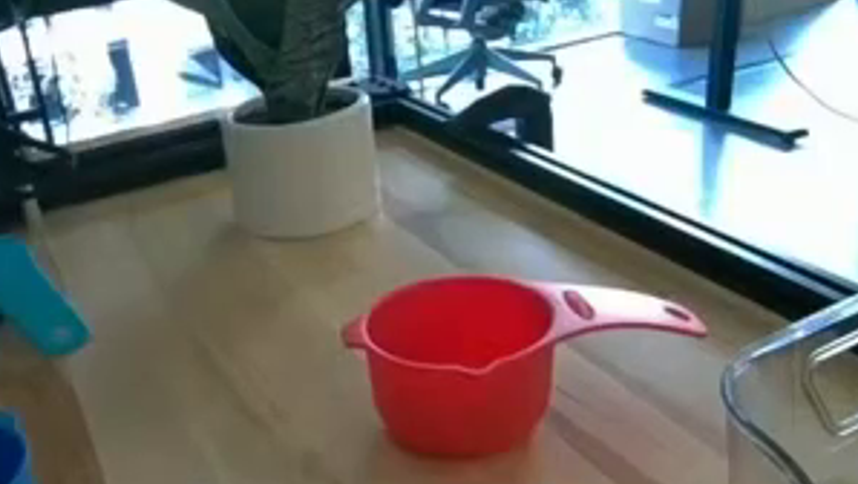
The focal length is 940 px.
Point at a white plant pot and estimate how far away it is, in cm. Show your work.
Position in the image: (300, 165)
Edge pixels: (231, 176), (376, 154)
Span in pixels = sqrt((376 - 231)^2 + (176 - 154)^2) = 147 px
Real span: about 9.5 cm
Depth = focal length * real span / span in pixels = 940 * 9.5 / 147 = 60.7 cm
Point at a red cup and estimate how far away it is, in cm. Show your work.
Position in the image: (462, 332)
Edge pixels: (378, 405), (620, 291)
Span in pixels = sqrt((620 - 378)^2 + (405 - 291)^2) = 268 px
Real span: about 11.3 cm
Depth = focal length * real span / span in pixels = 940 * 11.3 / 268 = 39.6 cm
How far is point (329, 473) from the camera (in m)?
0.385
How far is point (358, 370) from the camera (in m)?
0.453
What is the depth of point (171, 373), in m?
0.476
